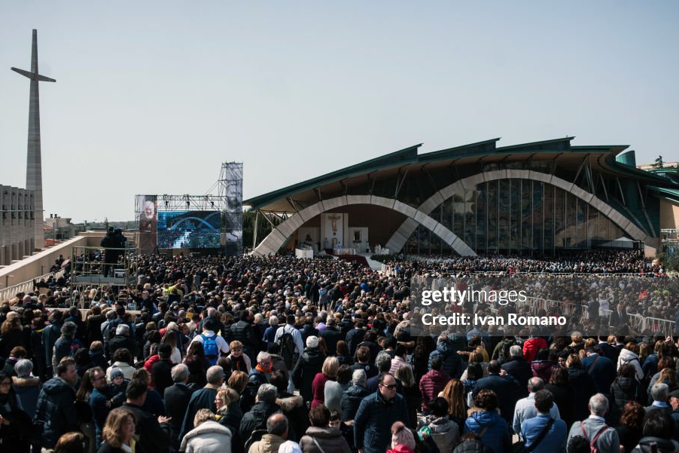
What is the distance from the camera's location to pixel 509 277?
25.5 m

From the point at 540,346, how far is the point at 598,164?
48.1 m

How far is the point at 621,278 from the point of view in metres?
27.1

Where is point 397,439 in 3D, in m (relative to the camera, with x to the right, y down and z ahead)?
(0.42, 1.54, 4.84)

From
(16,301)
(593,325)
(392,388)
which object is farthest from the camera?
(593,325)

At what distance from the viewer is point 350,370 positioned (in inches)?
268

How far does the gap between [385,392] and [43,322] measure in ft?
19.9

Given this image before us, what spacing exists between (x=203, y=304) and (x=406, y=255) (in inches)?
1395

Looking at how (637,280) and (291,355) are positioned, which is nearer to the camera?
(291,355)

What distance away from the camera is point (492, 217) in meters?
54.3

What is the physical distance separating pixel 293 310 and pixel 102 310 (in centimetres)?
332

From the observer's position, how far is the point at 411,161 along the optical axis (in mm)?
46436

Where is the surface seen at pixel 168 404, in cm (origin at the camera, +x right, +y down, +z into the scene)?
(-158, 163, 611)

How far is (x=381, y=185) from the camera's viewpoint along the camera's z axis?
49.8 m

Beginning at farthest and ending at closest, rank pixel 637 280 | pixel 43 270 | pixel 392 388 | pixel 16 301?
pixel 43 270 > pixel 637 280 > pixel 16 301 > pixel 392 388

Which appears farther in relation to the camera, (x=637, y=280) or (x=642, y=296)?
(x=637, y=280)

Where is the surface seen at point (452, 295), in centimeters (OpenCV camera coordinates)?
(325, 199, 1909)

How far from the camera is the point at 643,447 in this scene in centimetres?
517

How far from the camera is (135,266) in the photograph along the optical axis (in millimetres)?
23527

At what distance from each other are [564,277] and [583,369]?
793 inches

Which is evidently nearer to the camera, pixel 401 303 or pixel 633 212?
pixel 401 303

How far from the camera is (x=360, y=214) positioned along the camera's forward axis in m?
53.4

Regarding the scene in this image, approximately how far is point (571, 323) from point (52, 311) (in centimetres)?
1287
